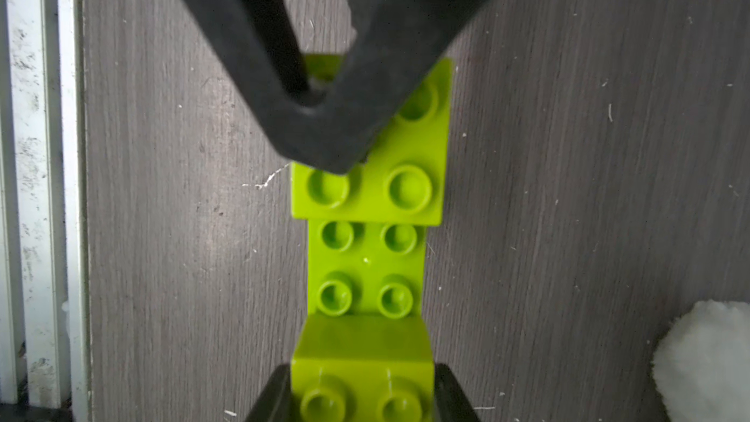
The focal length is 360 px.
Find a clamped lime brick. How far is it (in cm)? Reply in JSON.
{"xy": [393, 189], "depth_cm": 7.7}
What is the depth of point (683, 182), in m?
0.215
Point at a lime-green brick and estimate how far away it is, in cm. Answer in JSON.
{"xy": [364, 258], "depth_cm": 9.5}
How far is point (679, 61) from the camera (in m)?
0.204
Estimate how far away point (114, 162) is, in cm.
22.5
